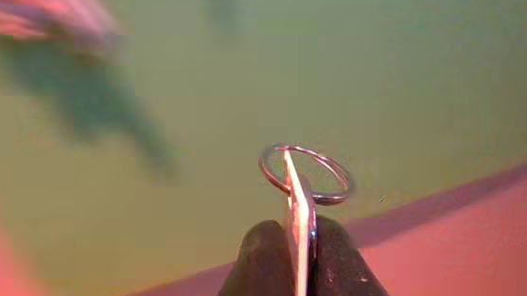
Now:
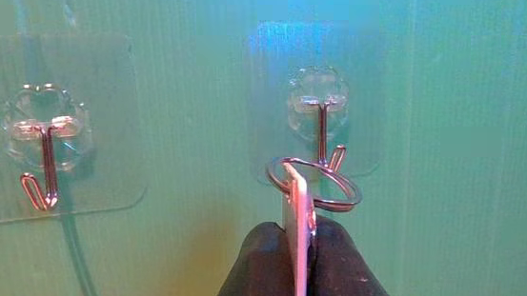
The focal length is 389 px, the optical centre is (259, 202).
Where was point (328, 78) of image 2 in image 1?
out of view
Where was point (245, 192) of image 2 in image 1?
out of view
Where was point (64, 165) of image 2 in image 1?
out of view
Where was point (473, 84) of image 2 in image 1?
out of view
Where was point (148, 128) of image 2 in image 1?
out of view
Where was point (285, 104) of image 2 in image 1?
out of view
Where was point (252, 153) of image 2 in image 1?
out of view
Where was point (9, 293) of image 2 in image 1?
out of view
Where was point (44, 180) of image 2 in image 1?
out of view
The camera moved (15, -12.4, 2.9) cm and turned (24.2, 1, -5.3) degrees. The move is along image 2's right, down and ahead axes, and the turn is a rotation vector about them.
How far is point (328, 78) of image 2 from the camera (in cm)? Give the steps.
In image 1: out of view, so can't triangulate
Depth by eye: about 14.3 cm
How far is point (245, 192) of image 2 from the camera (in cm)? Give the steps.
In image 1: out of view, so can't triangulate
Depth by eye: about 14.5 cm
